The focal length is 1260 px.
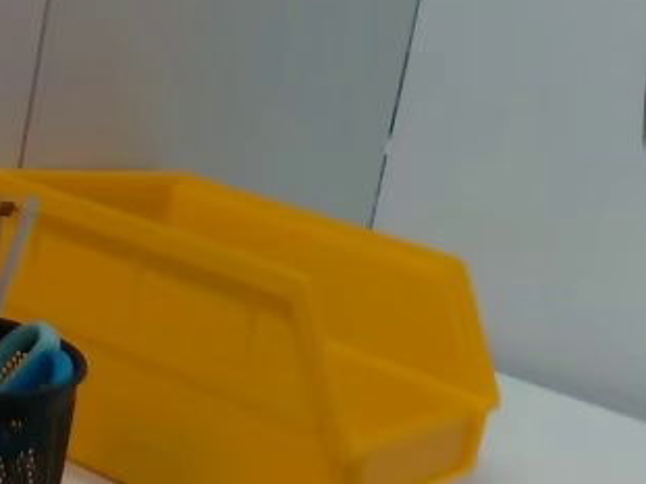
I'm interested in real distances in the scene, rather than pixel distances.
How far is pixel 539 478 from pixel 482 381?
0.123m

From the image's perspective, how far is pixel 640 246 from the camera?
2.889 ft

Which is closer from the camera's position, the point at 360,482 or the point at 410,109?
the point at 360,482

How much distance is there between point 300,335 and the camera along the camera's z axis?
0.499 meters

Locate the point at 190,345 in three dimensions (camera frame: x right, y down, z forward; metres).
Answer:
(-0.055, 0.043, 0.532)

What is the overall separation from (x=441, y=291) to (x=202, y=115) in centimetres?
20.0

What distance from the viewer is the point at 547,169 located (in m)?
0.904

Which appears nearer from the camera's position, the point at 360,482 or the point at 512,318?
the point at 360,482

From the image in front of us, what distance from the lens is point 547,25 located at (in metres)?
0.895

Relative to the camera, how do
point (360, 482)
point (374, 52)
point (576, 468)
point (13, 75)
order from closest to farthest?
point (360, 482), point (13, 75), point (576, 468), point (374, 52)

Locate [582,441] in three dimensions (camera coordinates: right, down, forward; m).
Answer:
(0.160, 0.123, 0.783)

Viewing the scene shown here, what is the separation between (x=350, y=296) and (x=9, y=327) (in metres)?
0.248

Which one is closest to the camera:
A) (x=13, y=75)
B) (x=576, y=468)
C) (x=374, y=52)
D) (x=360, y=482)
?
(x=360, y=482)

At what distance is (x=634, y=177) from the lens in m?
0.879

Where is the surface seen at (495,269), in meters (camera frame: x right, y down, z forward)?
(0.127, 0.020, 0.927)

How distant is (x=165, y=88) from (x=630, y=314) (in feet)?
1.266

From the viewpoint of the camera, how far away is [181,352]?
1.757ft

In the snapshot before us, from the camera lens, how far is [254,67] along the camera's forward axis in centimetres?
76.3

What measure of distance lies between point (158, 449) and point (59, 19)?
20.9 cm

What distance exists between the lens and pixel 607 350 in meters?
0.896

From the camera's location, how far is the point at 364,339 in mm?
630

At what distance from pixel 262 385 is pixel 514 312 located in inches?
17.39

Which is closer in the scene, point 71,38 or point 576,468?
point 71,38
